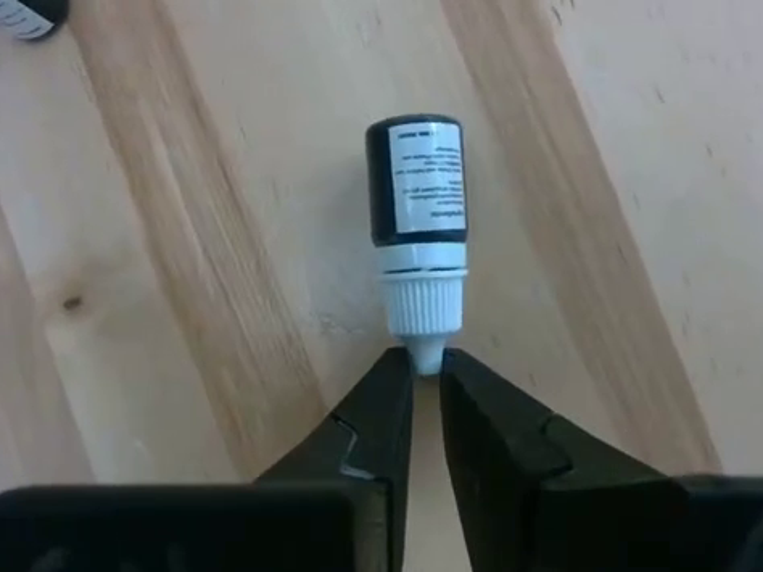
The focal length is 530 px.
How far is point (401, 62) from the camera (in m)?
0.113
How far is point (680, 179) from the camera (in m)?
0.106
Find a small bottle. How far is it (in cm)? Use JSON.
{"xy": [412, 142], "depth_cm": 9.2}
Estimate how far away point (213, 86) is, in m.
0.118
